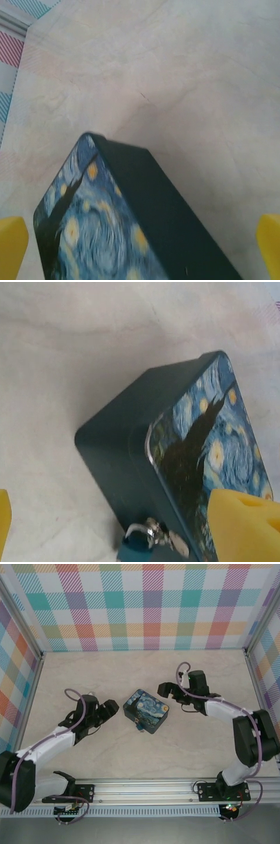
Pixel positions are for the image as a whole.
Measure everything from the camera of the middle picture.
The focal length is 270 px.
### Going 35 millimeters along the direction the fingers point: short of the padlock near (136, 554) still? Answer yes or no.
Yes

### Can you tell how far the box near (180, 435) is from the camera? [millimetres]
172 millimeters

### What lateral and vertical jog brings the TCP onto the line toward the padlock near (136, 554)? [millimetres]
Right: 22 millimeters, then down: 122 millimeters

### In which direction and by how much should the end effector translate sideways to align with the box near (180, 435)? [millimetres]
Right: 46 millimeters

